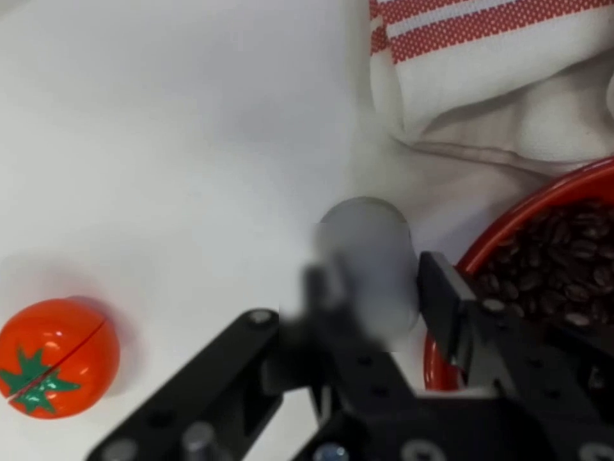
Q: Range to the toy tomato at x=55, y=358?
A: 213 mm
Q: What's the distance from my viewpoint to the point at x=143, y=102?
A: 217 mm
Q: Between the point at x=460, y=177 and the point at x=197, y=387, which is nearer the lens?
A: The point at x=197, y=387
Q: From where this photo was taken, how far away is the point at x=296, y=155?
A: 221 mm
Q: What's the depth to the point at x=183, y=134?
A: 221 mm
